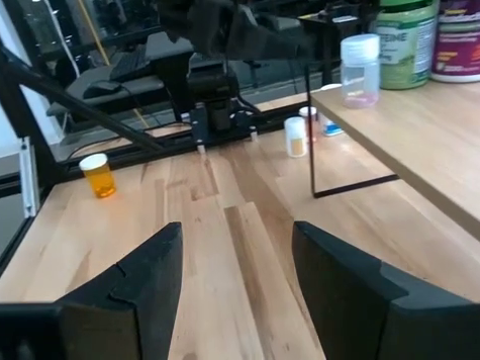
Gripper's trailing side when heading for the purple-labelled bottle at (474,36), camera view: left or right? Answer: Left.
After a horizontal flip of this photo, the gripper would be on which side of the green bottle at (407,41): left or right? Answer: Right.
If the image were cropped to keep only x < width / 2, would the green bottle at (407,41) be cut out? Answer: Yes.
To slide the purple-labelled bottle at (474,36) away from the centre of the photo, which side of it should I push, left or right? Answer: Left.
